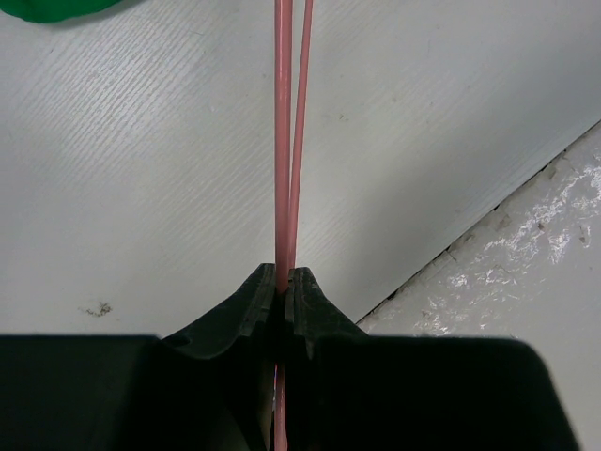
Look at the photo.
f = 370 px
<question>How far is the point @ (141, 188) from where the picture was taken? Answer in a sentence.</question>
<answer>It's roughly 23.9 centimeters from the lens.</answer>
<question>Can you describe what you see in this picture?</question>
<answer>Your black gripper is at the bottom with thin pink strips running up from it, above a pale, slightly marked surface, with part of something green at the top left.</answer>
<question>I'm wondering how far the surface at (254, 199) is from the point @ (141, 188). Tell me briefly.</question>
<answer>About 7.4 centimeters apart.</answer>
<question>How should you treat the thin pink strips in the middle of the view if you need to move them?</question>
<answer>Move them slowly and gently, because thin strips like these could bend or snap if forced.</answer>
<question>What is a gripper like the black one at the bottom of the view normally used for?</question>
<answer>It is normally used for grasping, holding and moving objects.</answer>
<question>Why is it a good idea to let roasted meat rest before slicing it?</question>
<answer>Resting lets the meat hold on to more of its juices when it is cut.</answer>
